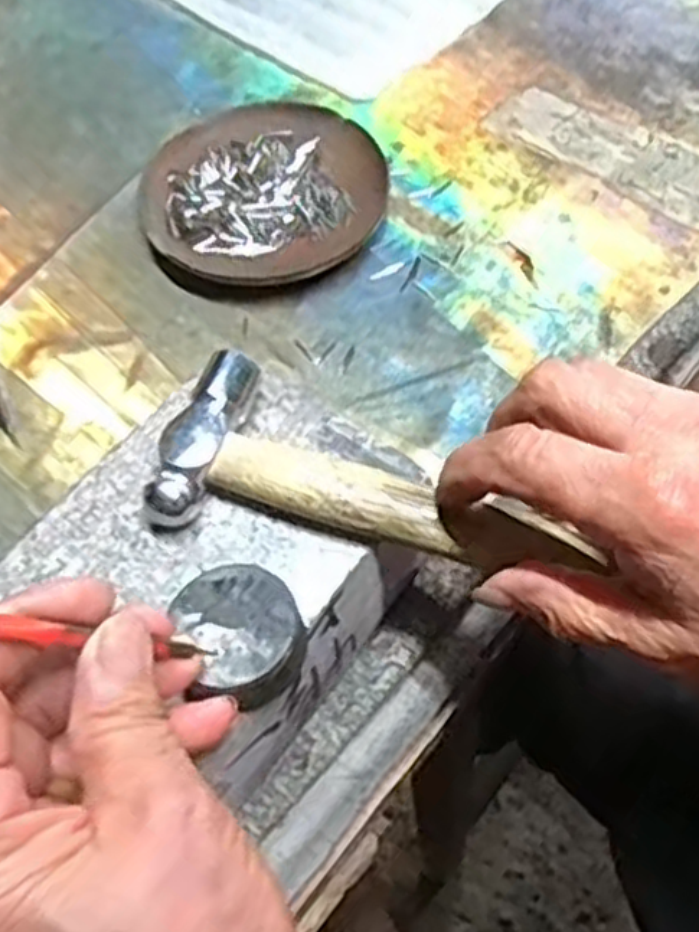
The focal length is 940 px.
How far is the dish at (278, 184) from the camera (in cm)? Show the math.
Edges: (138, 195), (388, 195)
Actual size ≈ 12.3 cm
Size in pixels = 388 − 138 = 250 px
Depth = focal length × actual size ÷ size in pixels = 940 × 12.3 ÷ 250 = 46.2 cm
